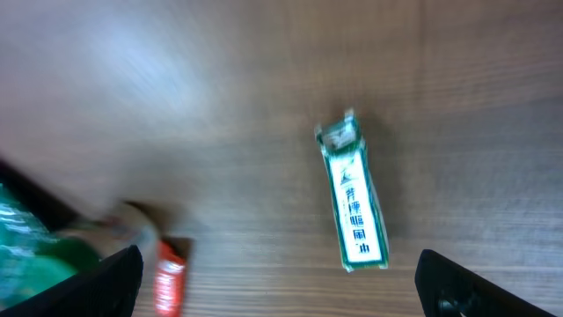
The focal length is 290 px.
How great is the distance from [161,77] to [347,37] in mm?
146

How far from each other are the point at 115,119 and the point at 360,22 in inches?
8.48

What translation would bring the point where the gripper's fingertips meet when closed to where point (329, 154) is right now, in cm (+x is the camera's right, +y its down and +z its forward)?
(3.3, -3.7, 8.9)

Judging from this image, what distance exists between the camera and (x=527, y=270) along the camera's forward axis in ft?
0.685

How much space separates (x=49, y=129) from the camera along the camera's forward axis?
0.896 ft

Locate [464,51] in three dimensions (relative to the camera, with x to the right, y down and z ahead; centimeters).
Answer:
(11.5, -6.6, 17.6)

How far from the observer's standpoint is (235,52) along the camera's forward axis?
0.209 m

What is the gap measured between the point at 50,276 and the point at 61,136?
13.3 cm

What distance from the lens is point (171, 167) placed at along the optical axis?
0.832 ft

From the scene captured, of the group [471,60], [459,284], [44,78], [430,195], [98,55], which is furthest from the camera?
[44,78]

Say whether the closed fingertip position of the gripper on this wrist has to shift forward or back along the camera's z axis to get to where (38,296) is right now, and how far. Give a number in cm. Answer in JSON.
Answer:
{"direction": "back", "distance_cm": 3.3}

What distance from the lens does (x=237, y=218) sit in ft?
0.832

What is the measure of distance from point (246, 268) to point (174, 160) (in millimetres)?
120

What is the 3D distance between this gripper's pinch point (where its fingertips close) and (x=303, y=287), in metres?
0.187

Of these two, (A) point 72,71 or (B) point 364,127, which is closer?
(B) point 364,127

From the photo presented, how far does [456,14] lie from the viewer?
0.560 feet

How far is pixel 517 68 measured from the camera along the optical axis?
17.2 centimetres

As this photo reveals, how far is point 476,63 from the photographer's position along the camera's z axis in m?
0.176

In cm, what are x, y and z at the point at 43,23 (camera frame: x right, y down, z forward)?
(-19.9, -11.3, 23.9)

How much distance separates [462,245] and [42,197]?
40.4 cm

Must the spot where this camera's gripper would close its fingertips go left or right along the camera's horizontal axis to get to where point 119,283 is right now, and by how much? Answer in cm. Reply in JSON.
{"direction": "left", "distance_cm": 4.6}

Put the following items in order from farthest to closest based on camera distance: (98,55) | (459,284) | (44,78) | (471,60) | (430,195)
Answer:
(44,78), (98,55), (430,195), (471,60), (459,284)

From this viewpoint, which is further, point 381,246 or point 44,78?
point 44,78

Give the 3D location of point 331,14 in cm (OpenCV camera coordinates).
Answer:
(3.4, -9.4, 18.7)

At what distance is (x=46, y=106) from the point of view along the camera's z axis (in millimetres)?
265

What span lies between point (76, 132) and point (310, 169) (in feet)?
0.732

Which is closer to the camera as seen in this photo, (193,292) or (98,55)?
(98,55)
